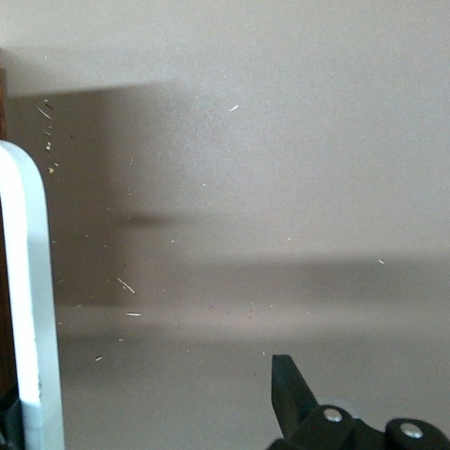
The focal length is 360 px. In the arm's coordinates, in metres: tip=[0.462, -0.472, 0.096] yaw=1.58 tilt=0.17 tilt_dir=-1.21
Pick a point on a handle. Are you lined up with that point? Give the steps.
Handle: at (30, 280)
Going straight down, the gripper lands at: (198, 292)
Gap right in the picture ~ -0.028 m
Gap up in the picture ~ 0.055 m
Picture right, in the arm's axes = (cos(yaw), sin(yaw)) = (cos(1.58), sin(1.58)) = (-0.009, 1.000)
Picture up, in the arm's axes = (-sin(yaw), cos(yaw)) = (-1.000, -0.009)
Move = gap right * picture right + gap up * picture up = -0.028 * (-0.009, 1.000) + 0.055 * (-1.000, -0.009) = (-0.055, -0.028) m
Target = tip + move = (0.462, -0.472) + (-0.055, -0.028) = (0.407, -0.500) m
Distance to move = sqrt((-0.055)**2 + (-0.028)**2) = 0.062 m
Lined up (within 0.02 m)? 0.062 >= 0.02, so no
